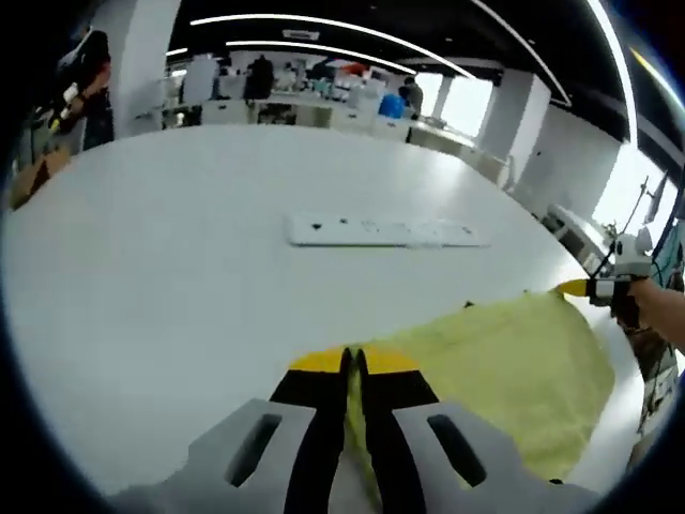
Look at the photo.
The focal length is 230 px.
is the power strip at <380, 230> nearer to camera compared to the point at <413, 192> Yes
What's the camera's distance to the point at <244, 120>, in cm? 153.0 cm
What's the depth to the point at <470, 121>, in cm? 390.3 cm
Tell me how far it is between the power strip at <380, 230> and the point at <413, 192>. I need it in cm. 16.9 cm
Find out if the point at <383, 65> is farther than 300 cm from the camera Yes
